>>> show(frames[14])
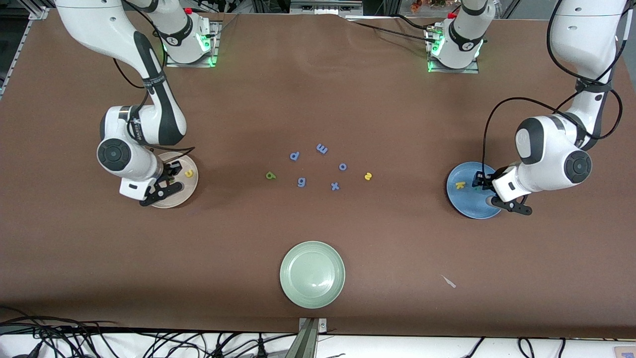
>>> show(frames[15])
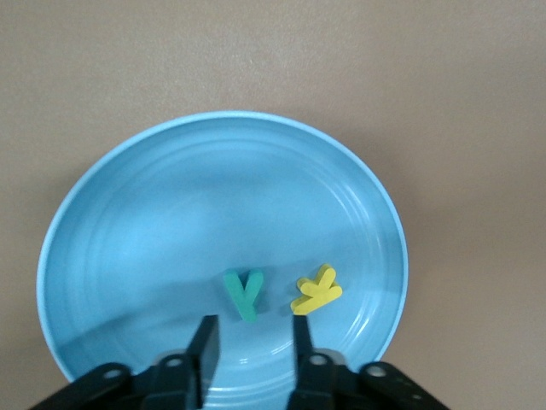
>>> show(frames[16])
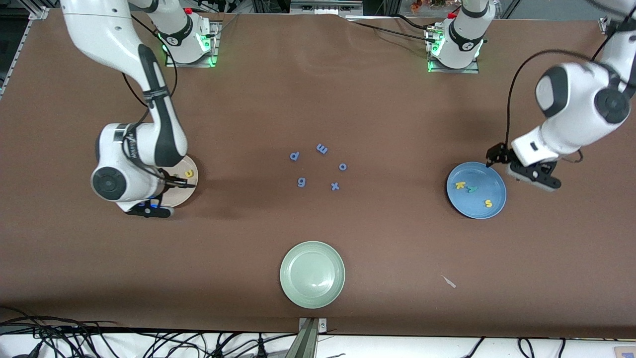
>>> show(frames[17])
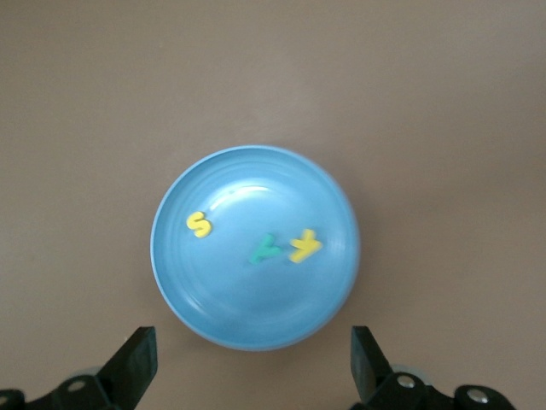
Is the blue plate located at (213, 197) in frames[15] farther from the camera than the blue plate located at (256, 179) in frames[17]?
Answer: no
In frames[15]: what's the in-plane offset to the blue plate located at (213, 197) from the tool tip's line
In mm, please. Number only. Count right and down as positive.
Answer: (-23, -67)
